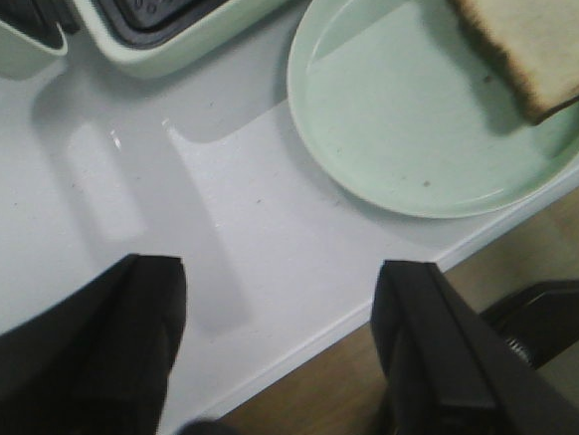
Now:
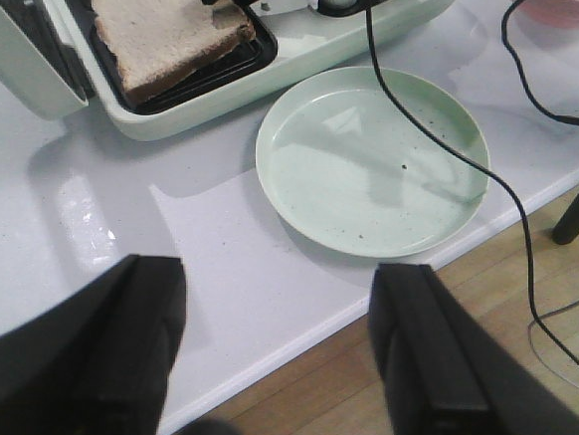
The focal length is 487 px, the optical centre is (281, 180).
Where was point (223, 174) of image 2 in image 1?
[252, 109]
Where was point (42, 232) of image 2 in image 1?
[57, 195]
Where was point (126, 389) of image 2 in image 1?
on the gripper
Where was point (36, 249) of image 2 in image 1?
[54, 215]
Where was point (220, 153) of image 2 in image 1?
[246, 81]
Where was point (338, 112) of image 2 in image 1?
[395, 10]
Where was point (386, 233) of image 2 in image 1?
[461, 177]
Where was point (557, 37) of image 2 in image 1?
out of view
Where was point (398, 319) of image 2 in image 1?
on the gripper
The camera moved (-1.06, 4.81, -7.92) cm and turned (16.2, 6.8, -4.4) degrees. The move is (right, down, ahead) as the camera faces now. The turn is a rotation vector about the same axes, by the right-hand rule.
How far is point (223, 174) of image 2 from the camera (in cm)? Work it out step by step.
Same point in image 1: (252, 109)
Lens distortion: small
With the camera's turn undone = (252, 109) rotated by (-16.2, -6.8, 4.4) degrees = (193, 243)
Parallax in y = 243 − 174 = 69 px
Pixels from centre = 243 − 180 = 63 px
Depth = (focal length × move down − pixels from centre × move ahead) ÷ parallax = (487 × 4.81 − 63 × (-7.92)) ÷ 69 = (2342.47 − (-498.96)) ÷ 69 = 2841.43 ÷ 69 = 41.2 cm
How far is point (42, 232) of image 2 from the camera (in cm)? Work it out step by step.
Same point in image 1: (57, 195)
Lens distortion: small
With the camera's turn undone = (57, 195) rotated by (-16.2, -6.8, 4.4) degrees = (-37, 322)
Parallax in y = 322 − 232 = 90 px
Pixels from centre = 322 − 180 = 142 px
Depth = (focal length × move down − pixels from centre × move ahead) ÷ parallax = (487 × 4.81 − 142 × (-7.92)) ÷ 90 = (2342.47 − (-1124.64)) ÷ 90 = 3467.11 ÷ 90 = 38.5 cm
